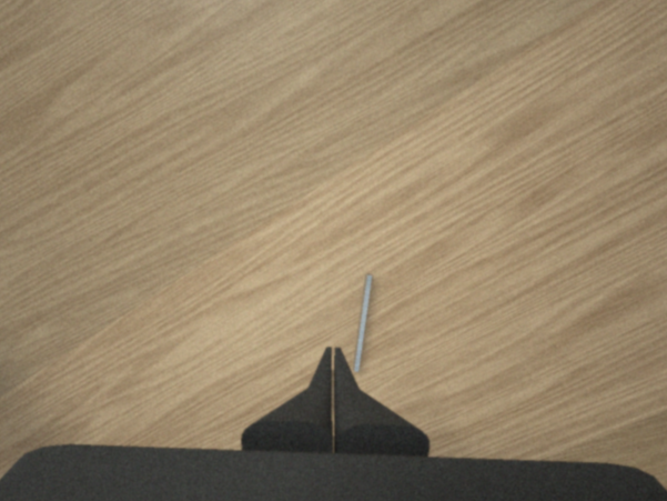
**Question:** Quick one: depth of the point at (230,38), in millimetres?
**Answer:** 178 millimetres

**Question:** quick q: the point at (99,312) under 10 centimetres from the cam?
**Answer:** no

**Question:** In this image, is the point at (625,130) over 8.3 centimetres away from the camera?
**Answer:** yes

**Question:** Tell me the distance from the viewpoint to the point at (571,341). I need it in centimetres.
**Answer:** 21.2 centimetres

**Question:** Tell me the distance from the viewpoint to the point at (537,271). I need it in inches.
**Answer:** 7.9 inches

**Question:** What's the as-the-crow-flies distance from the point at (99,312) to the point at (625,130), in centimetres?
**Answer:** 34.3 centimetres

